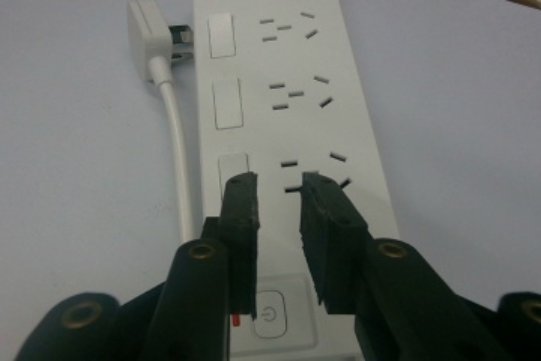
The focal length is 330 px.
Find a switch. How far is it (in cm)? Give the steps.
Pixel: (269, 324)
Opposite edges: (270, 291), (270, 337)
Size in the image = 337 - 291 = 46 px
Real size ≈ 1.8 cm
Depth = focal length × real size / size in the image = 330 × 1.8 / 46 = 12.9 cm
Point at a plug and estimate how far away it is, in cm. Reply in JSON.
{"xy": [154, 36], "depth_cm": 17.6}
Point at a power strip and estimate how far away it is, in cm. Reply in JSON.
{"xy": [284, 122], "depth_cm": 16.2}
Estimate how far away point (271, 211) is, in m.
0.147
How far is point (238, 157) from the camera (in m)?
0.157
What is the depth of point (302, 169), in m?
0.153
